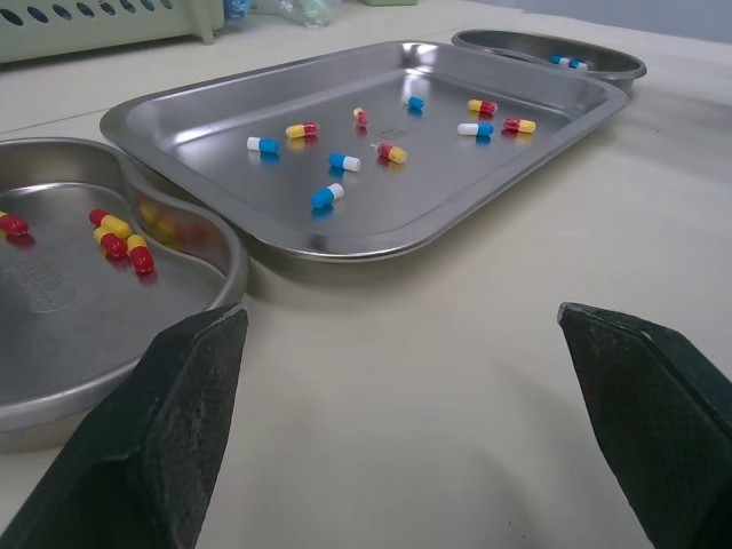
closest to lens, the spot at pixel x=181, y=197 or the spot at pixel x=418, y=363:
spot at pixel x=418, y=363
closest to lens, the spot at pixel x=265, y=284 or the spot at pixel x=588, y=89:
spot at pixel x=265, y=284
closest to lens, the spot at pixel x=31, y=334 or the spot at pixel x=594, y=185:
spot at pixel x=31, y=334
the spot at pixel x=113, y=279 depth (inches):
7
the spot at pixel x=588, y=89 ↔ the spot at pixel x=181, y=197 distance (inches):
12
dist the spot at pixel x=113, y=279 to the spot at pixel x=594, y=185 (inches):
10
